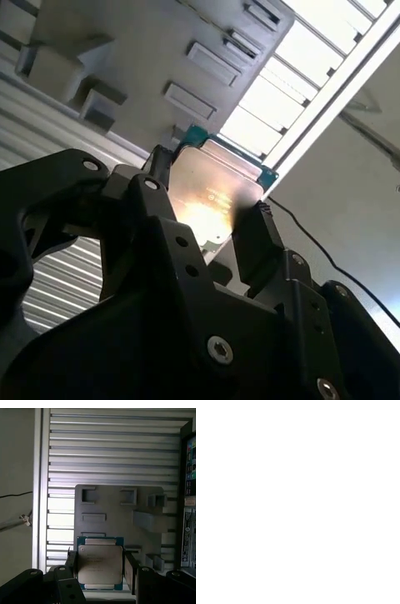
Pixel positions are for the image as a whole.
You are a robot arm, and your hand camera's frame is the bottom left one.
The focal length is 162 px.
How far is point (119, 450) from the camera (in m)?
0.399
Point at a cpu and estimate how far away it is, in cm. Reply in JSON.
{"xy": [100, 564], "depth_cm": 15.5}
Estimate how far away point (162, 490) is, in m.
0.396
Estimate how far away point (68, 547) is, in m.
0.408
